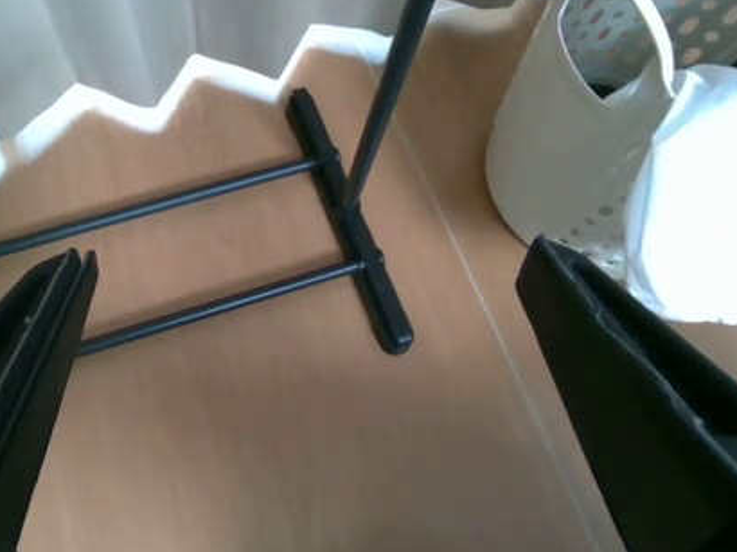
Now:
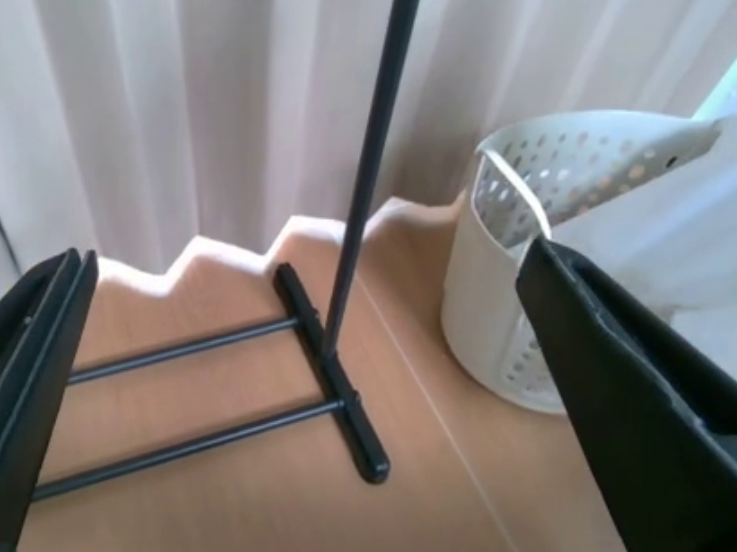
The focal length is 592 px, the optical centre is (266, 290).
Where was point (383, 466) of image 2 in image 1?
[406, 338]
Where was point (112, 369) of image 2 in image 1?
[99, 223]
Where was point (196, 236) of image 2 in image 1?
[193, 55]
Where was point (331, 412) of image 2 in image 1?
[350, 275]
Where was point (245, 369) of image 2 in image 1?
[252, 222]
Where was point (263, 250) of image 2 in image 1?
[275, 73]
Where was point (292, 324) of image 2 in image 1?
[308, 167]
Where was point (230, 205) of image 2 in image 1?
[235, 19]
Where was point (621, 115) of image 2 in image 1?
out of view
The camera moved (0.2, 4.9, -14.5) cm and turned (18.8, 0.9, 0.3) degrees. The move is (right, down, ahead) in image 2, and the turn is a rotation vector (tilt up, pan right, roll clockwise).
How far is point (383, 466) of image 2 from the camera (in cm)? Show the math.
Same point in image 1: (406, 338)
Lens distortion: small
Without the rotation = (406, 338) rotated by (-18.8, -0.9, -0.3) degrees = (409, 545)
Shift in y = 545 − 466 = 79 px
Pixels from centre = 545 − 290 = 255 px
Depth = (focal length × move down − pixels from centre × move ahead) / shift = (592 × 4.9 − 255 × (-14.5)) / 79 = (2900.8 − (-3697.5)) / 79 = 6598.3 / 79 = 83.5 cm
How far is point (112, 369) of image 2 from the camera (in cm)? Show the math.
Same point in image 1: (99, 223)
Lens distortion: small
Without the rotation = (99, 223) rotated by (-18.8, -0.9, -0.3) degrees = (86, 421)
Shift in y = 421 − 369 = 52 px
Pixels from centre = 421 − 290 = 131 px
Depth = (focal length × move down − pixels from centre × move ahead) / shift = (592 × 4.9 − 131 × (-14.5)) / 52 = (2900.8 − (-1899.5)) / 52 = 4800.3 / 52 = 92.3 cm
